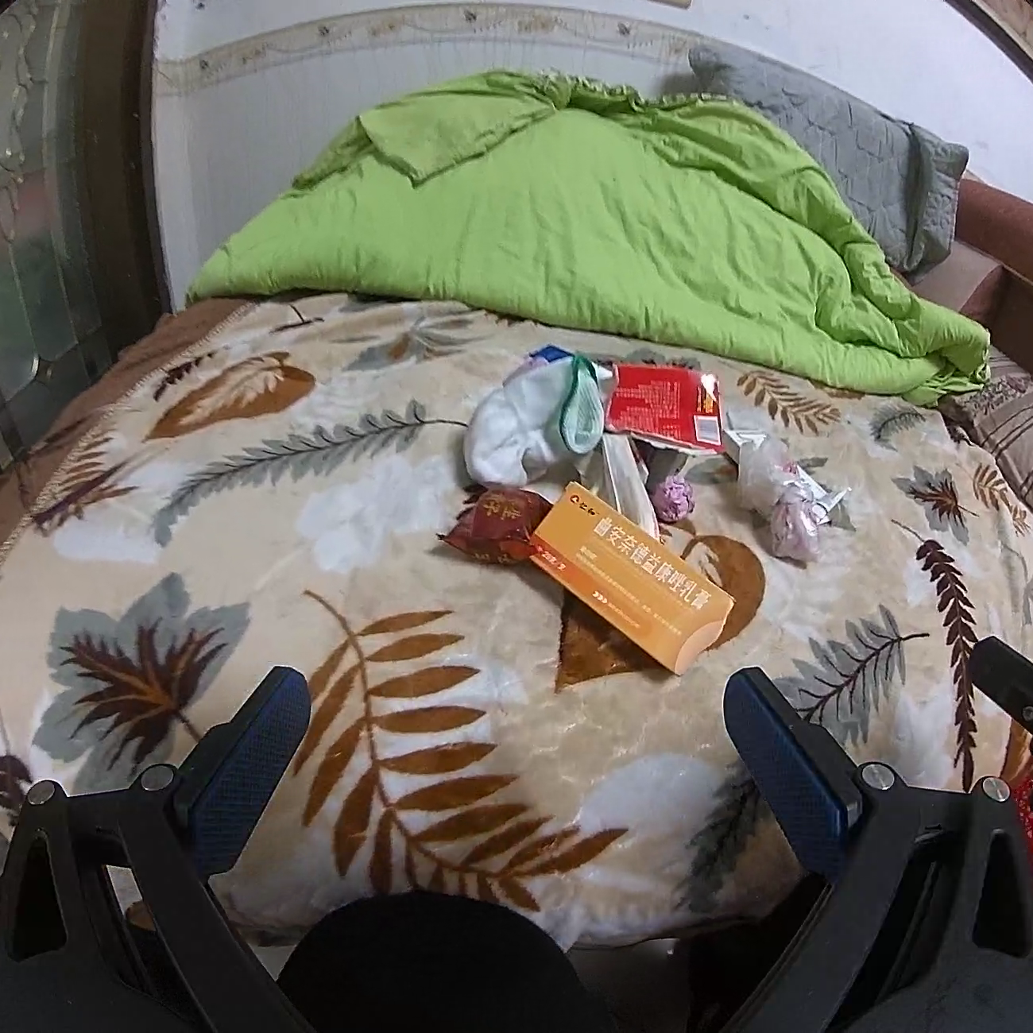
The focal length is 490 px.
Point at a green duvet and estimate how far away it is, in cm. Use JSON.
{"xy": [550, 199], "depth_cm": 54.3}
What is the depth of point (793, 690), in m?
0.221
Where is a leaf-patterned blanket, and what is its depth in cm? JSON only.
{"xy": [253, 511], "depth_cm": 27.8}
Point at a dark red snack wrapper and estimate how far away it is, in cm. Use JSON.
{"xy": [497, 525], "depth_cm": 25.0}
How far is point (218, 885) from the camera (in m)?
0.135
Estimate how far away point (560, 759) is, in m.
0.193
